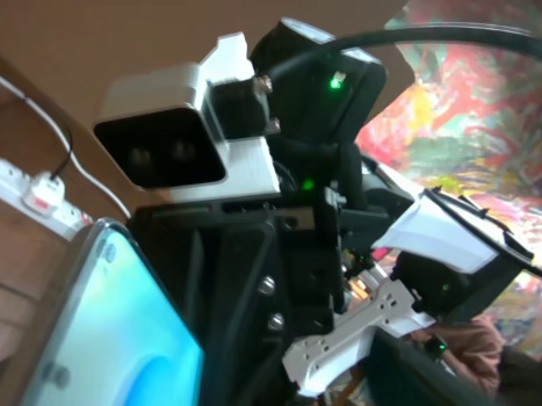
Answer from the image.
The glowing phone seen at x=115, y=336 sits 3 centimeters from the gripper's fingertips.
